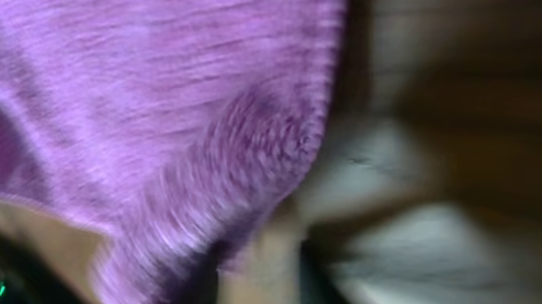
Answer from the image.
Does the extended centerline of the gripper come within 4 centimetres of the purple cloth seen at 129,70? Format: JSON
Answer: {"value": false}
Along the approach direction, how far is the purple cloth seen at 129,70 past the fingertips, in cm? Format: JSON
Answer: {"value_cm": 2.6}
